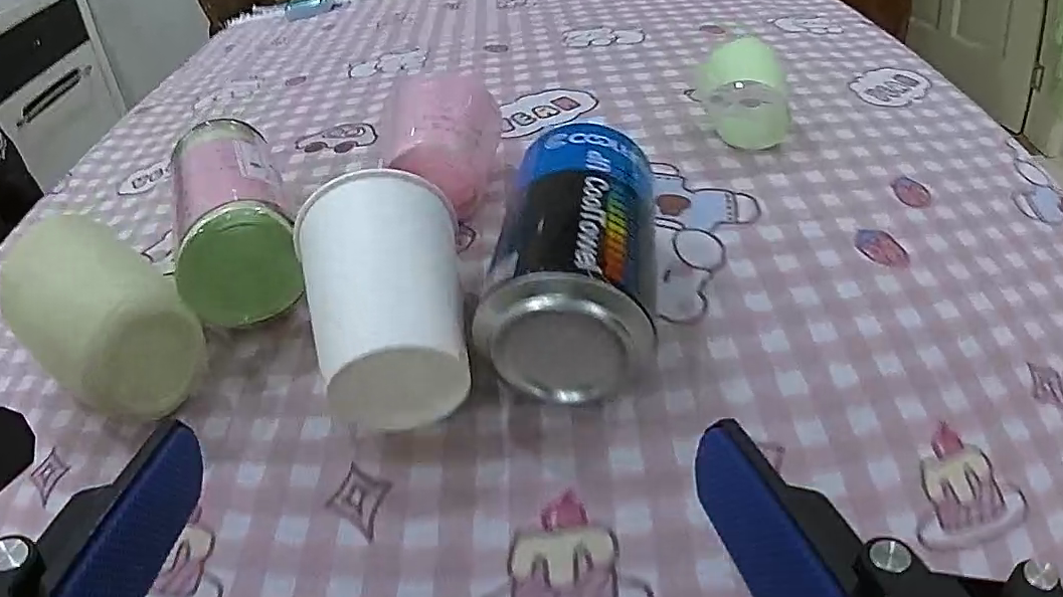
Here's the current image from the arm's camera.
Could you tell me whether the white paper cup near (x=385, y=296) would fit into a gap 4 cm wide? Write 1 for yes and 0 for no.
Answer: 0
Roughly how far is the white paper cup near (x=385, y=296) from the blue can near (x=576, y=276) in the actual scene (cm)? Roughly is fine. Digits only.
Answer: 7
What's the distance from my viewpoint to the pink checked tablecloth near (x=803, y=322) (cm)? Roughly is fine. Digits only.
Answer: 24
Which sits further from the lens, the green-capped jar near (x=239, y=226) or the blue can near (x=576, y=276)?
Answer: green-capped jar
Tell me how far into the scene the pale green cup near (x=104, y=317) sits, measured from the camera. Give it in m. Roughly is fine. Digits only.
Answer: 0.22
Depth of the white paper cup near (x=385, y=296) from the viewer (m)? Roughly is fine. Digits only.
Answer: 0.22
